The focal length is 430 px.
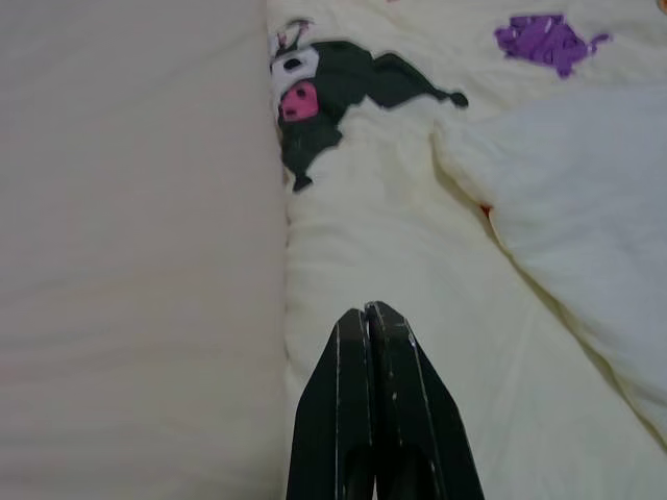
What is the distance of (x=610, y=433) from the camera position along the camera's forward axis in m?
0.206

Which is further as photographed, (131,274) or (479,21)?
(479,21)

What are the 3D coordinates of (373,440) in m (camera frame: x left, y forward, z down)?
(-0.005, 0.067, 0.031)

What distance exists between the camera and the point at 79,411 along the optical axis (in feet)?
0.828

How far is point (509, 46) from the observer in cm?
44.8

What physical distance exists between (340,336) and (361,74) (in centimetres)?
32.8

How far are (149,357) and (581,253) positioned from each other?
0.914ft

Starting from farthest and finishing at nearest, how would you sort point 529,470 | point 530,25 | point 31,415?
point 530,25 → point 31,415 → point 529,470

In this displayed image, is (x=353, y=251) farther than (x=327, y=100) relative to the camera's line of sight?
No

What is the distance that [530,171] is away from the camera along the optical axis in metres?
0.282

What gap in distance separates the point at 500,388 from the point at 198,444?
17.0 cm

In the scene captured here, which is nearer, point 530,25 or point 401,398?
point 401,398

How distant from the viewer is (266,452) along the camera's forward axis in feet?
0.769

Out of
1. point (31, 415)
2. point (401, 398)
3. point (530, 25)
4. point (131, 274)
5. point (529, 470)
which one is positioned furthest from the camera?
point (530, 25)

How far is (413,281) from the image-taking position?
25.1 centimetres

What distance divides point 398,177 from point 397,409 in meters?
0.252

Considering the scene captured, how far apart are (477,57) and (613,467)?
0.385 m

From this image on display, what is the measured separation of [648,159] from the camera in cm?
28.0

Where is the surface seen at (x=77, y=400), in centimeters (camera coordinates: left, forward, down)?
(16.1, 25.7, 9.4)

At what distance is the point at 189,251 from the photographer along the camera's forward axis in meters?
0.325

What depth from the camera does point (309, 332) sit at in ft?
0.769

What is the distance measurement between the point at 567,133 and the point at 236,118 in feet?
0.984

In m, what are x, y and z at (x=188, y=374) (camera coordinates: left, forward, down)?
(0.096, 0.267, 0.080)
